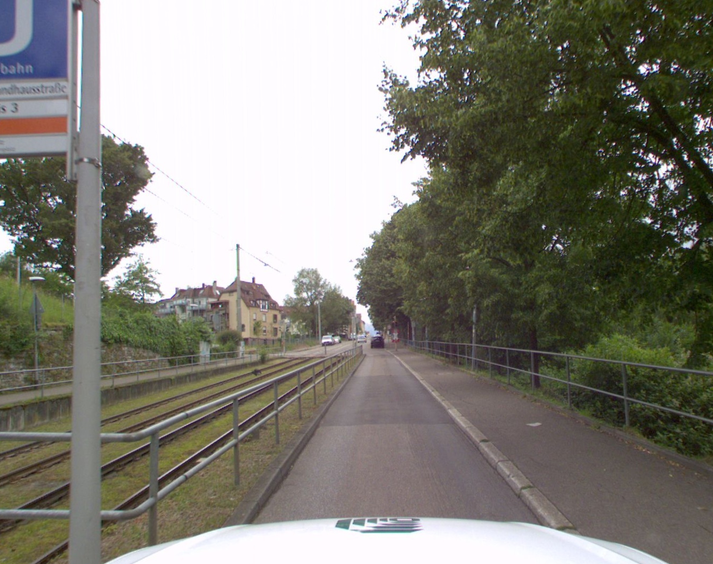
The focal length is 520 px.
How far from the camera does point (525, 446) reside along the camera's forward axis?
20.0ft

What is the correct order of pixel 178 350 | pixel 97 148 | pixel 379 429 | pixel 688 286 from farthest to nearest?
pixel 178 350 > pixel 379 429 > pixel 688 286 > pixel 97 148

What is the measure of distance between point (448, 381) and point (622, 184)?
7.66 m

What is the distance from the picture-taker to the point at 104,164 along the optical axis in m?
2.80

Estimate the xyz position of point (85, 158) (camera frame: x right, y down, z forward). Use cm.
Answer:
(-135, -60, 269)

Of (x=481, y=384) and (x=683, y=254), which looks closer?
(x=683, y=254)

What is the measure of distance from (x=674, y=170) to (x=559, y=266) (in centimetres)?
596

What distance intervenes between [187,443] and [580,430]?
8864mm

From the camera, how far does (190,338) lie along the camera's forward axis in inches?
1330

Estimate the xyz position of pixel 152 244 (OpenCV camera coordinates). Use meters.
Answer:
(-13.23, -2.31, 34.54)

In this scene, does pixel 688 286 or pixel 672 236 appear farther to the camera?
pixel 672 236

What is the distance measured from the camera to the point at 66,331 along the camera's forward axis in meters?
21.6

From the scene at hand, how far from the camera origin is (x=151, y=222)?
115 ft

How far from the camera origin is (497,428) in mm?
7266

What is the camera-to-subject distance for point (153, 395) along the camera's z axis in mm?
21816

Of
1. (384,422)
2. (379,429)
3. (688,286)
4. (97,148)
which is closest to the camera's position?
(97,148)

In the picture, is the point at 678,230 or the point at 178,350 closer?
the point at 678,230

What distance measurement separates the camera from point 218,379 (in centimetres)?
2911

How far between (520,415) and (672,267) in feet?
10.2

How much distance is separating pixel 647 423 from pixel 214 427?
37.7 ft

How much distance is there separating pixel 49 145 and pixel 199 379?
26308 mm

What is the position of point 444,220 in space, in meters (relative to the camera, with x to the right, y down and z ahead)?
(2.53, -1.69, 14.79)

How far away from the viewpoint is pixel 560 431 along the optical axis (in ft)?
22.3
